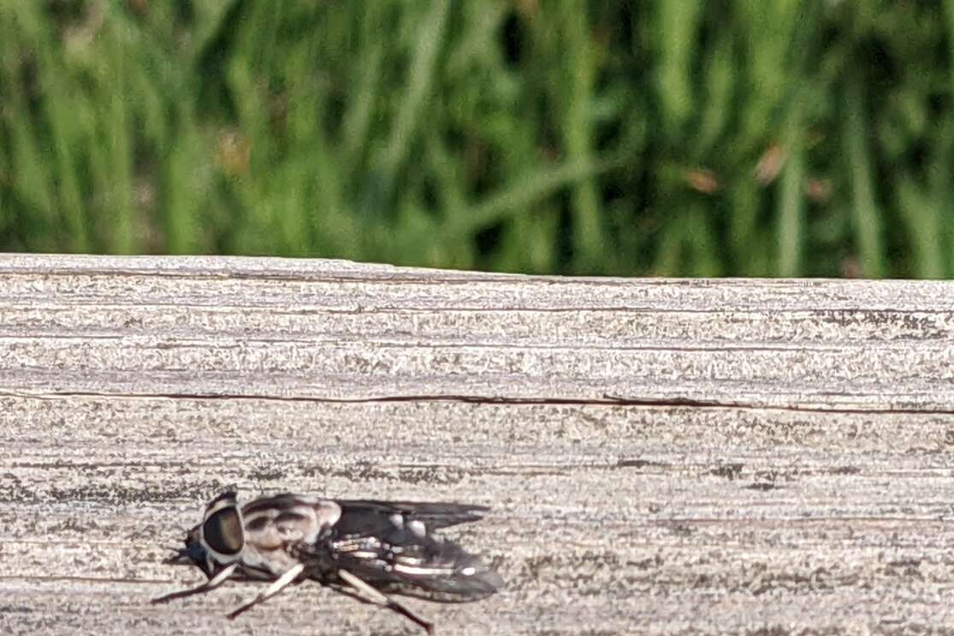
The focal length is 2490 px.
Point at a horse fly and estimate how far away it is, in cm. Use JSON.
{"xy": [335, 551], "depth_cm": 17.7}
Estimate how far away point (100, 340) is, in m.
0.196
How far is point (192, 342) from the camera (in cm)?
19.5
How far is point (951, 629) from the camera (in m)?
0.163
